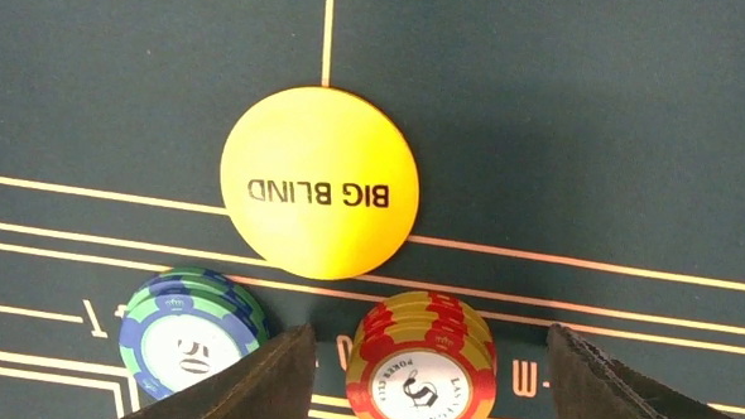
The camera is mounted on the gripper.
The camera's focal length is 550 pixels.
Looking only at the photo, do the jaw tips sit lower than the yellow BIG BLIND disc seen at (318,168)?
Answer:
yes
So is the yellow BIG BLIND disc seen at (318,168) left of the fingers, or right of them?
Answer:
left
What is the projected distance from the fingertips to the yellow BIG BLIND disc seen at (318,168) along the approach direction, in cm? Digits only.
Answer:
2.4
